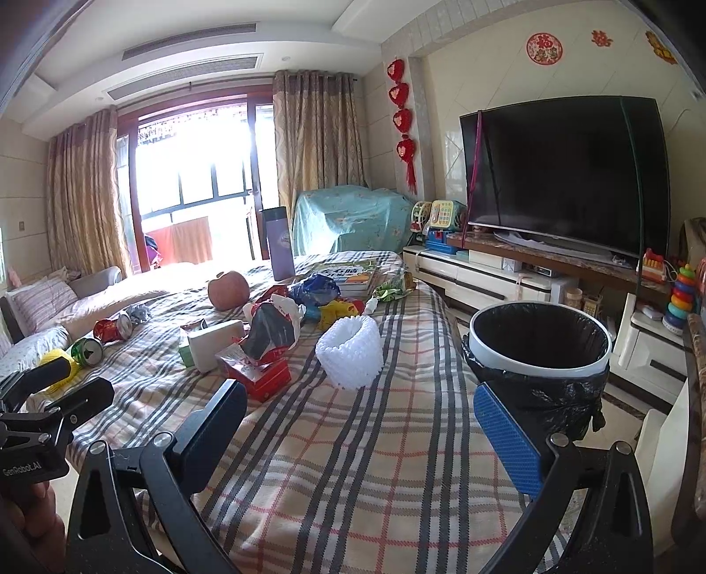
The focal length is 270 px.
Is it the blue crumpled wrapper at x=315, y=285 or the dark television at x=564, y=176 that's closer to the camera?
the blue crumpled wrapper
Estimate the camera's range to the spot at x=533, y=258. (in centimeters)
roughly 101.7cm
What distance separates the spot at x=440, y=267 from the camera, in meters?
roughly 1.607m
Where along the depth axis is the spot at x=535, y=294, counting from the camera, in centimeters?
roughly 102.8cm
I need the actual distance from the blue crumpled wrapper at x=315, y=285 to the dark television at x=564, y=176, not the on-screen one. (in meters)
roughly 1.245m
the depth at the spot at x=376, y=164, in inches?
roughly 102.3in
